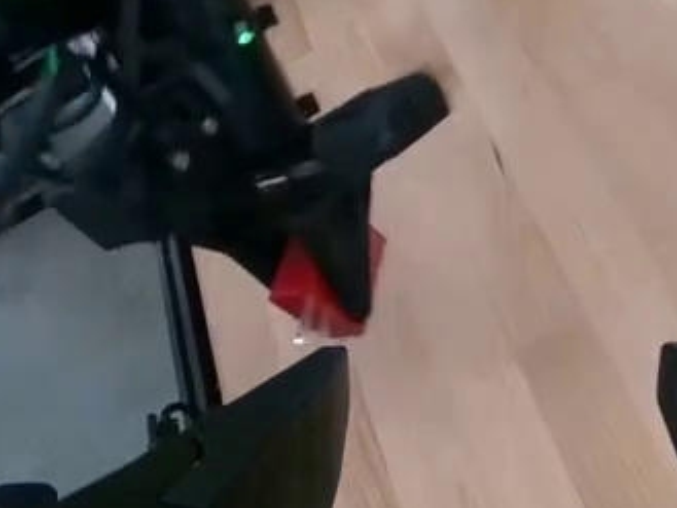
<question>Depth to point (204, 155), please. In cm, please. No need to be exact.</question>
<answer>The depth is 28 cm.</answer>
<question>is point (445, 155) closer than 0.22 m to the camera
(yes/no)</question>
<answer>no</answer>
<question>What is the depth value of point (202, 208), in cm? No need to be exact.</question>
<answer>About 29 cm.</answer>
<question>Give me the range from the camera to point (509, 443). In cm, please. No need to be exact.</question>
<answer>I'd estimate 35 cm.</answer>
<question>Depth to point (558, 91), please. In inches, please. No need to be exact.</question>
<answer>Approximately 17 in.</answer>
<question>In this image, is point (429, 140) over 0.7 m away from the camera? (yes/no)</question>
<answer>no</answer>
